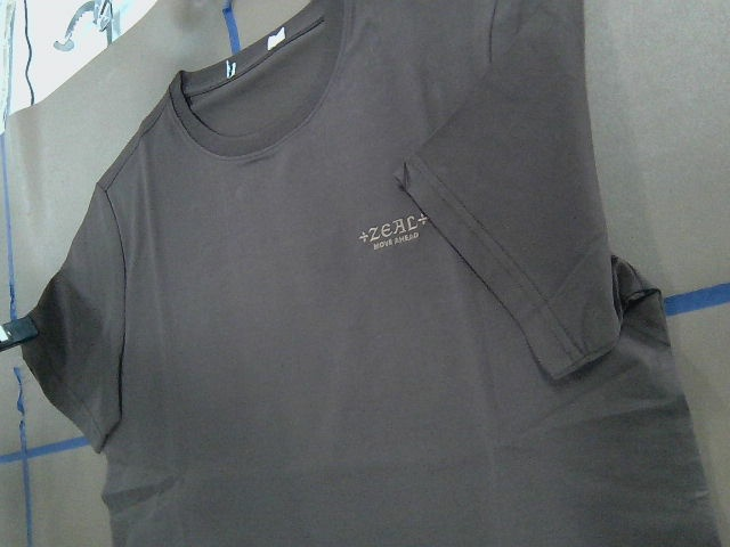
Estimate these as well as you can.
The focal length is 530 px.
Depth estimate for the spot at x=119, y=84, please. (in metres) About 0.551 metres
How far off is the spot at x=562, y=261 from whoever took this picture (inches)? About 12.2 inches
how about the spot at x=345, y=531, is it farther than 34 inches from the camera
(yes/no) No
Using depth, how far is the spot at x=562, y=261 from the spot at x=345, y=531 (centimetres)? About 23.8 centimetres
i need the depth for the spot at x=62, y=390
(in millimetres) About 557 millimetres
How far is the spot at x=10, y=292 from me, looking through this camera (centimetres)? About 63.1 centimetres
